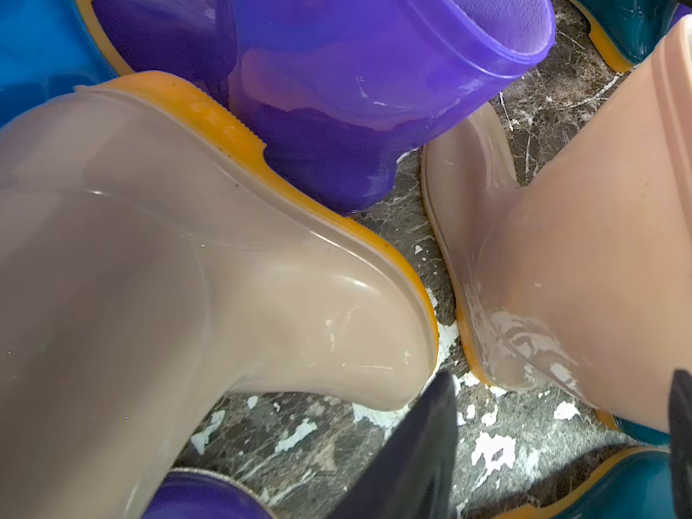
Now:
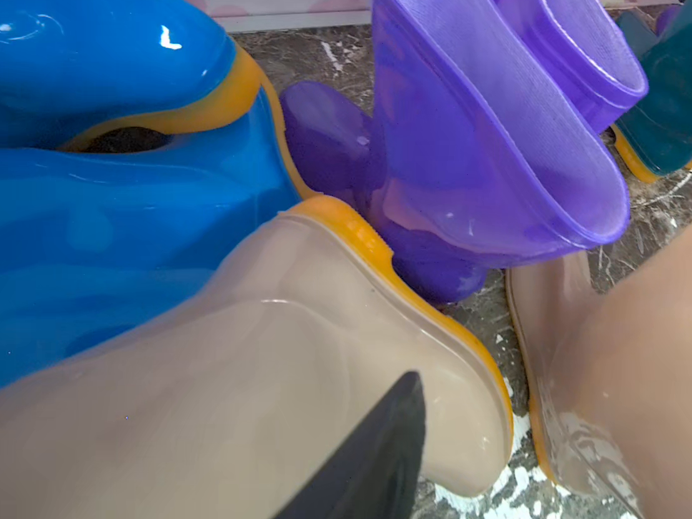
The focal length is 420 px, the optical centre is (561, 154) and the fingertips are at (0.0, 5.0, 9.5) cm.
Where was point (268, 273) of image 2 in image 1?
[66, 155]
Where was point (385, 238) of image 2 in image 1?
[253, 128]
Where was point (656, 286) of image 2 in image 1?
[586, 154]
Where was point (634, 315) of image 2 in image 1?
[563, 193]
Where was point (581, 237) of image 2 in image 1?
[505, 61]
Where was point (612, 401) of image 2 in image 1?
[546, 289]
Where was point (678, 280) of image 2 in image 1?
[612, 139]
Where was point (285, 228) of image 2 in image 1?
[90, 103]
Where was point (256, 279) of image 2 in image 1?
[40, 165]
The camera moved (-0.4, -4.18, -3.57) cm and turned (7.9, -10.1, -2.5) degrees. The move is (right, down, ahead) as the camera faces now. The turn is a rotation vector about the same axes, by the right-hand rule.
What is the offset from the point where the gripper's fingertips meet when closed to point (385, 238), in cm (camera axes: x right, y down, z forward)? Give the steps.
Match in image 1: (253, 128)
Lens distortion: small, but non-square pixels can throw off triangulation
Depth ≈ 31.0 cm
Right of the camera ≈ -13.0 cm
Down from the camera ≈ 5.8 cm
From the fingertips = (right, down, depth) - fingertips = (-13.0, 5.8, 31.0) - (0.0, 5.0, 9.5) = (-13.0, 0.8, 21.5) cm
Between the fingers? no
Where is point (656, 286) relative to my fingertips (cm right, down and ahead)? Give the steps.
Match in image 1: (586, 154)
Lens distortion: small, but non-square pixels can throw off triangulation
Depth ≈ 24.5 cm
Right of the camera ≈ 5.5 cm
Down from the camera ≈ 7.2 cm
From the fingertips = (right, down, depth) - fingertips = (5.5, 7.2, 24.5) - (0.0, 5.0, 9.5) = (5.5, 2.2, 15.0) cm
Between the fingers? no
